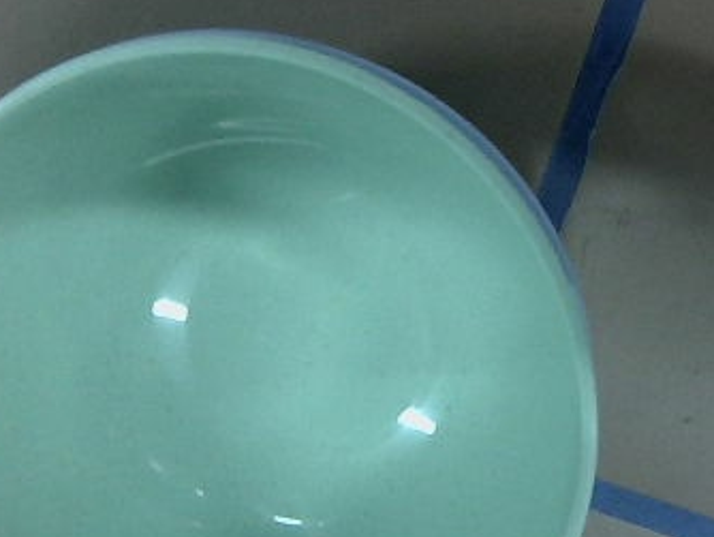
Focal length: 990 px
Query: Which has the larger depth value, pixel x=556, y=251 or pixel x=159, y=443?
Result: Pixel x=159, y=443.
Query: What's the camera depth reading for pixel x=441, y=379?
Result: About 26.2 centimetres.
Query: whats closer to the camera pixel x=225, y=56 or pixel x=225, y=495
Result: Pixel x=225, y=56.
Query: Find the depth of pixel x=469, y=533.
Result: About 23.3 centimetres.
